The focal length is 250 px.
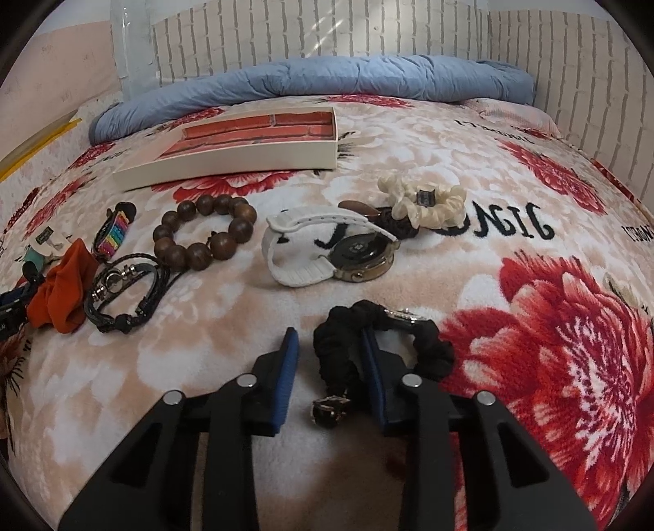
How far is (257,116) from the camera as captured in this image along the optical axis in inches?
16.65

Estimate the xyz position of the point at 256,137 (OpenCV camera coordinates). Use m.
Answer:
(-0.121, -0.223, 0.376)

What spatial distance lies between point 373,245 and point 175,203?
22.1 centimetres

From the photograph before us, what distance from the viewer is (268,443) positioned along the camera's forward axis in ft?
0.265

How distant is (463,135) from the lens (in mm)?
395

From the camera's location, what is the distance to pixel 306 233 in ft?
0.623

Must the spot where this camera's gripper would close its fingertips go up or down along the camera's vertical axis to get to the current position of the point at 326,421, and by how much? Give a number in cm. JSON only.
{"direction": "down", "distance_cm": 2.3}

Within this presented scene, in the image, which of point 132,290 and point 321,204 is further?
point 321,204

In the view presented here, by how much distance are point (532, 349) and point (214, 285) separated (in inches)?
7.46

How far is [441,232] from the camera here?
0.598 ft

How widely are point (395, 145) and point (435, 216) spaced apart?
0.229 meters

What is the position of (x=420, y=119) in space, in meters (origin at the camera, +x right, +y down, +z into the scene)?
(0.205, -0.329, 0.458)

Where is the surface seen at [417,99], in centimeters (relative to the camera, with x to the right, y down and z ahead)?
(32.3, -61.0, 72.0)

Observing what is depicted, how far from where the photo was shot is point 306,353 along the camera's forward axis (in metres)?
0.113

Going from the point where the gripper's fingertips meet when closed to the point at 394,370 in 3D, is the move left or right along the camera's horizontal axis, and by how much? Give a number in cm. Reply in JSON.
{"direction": "right", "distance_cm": 2.2}

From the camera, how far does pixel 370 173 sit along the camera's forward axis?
266 mm

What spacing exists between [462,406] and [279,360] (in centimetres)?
6.7

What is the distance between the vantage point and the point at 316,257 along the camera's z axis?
170 mm

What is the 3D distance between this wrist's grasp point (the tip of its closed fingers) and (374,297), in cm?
3.4

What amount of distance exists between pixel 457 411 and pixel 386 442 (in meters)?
0.037

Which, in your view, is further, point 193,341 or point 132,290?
point 132,290

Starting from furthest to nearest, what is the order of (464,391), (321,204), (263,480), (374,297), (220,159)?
1. (220,159)
2. (321,204)
3. (374,297)
4. (464,391)
5. (263,480)

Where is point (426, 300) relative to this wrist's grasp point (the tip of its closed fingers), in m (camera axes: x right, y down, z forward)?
(0.055, -0.018, 0.006)

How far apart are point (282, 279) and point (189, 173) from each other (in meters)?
0.235

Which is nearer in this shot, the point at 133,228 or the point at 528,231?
the point at 528,231

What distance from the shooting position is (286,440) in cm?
8.2

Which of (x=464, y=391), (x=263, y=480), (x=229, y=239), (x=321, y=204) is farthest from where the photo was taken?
(x=321, y=204)
